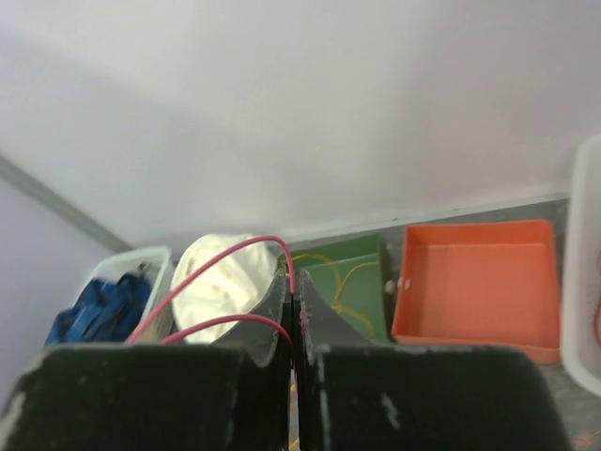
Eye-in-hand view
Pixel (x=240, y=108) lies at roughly 21.6 inches from the camera.
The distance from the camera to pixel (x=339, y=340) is 3.1 inches.
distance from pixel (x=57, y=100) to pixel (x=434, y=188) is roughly 25.1 inches
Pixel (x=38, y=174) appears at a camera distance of 29.8 inches.
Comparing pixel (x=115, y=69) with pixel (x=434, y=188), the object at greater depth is pixel (x=434, y=188).
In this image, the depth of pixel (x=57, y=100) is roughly 23.1 inches.
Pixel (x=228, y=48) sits 18.6 inches from the camera.
